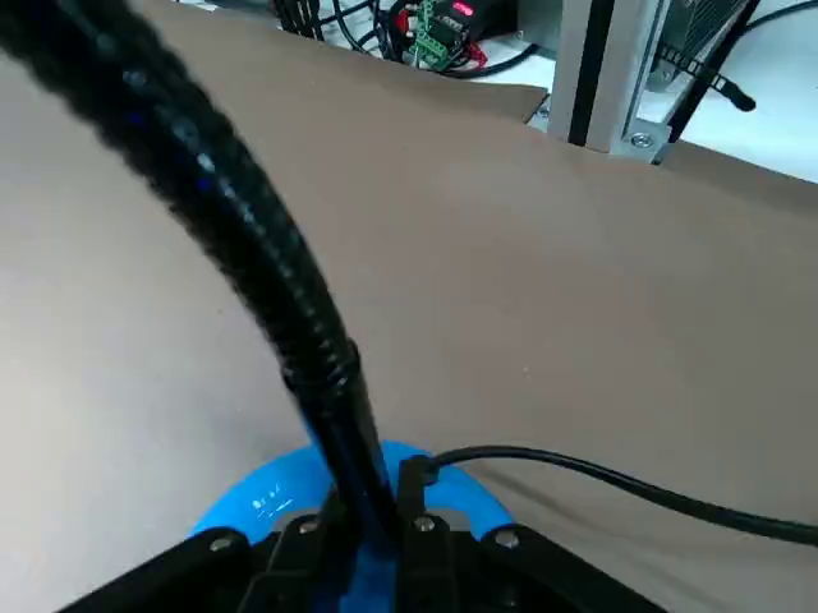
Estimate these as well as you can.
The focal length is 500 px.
sideways alignment to the black gooseneck stem at (x=274, y=332): 0.8 centimeters left
